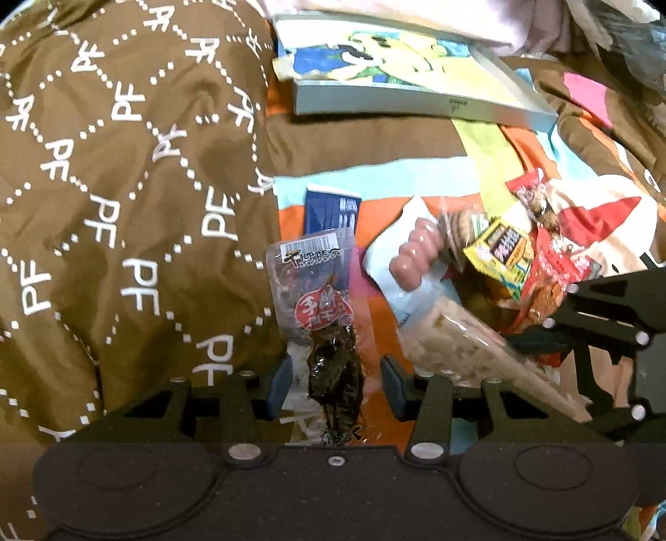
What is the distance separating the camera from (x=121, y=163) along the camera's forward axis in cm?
17.0

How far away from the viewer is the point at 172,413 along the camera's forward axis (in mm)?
71

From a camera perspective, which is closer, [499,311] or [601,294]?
[601,294]

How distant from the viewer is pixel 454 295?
246 mm

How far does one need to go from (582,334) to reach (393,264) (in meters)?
0.14

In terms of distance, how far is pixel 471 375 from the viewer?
0.507ft

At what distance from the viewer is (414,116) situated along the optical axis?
0.941 ft

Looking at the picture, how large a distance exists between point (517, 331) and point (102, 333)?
0.30 meters

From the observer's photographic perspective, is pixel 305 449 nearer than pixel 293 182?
Yes

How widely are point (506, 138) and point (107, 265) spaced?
0.42 m

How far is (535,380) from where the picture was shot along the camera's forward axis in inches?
5.78

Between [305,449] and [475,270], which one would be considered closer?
[305,449]

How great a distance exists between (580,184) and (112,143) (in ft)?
1.66

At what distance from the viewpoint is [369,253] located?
230 mm

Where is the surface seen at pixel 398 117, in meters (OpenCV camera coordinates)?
(0.064, -0.177, 0.286)

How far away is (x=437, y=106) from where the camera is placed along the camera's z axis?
0.27 metres

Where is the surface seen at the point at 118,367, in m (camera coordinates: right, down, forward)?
(-0.125, 0.045, 0.142)
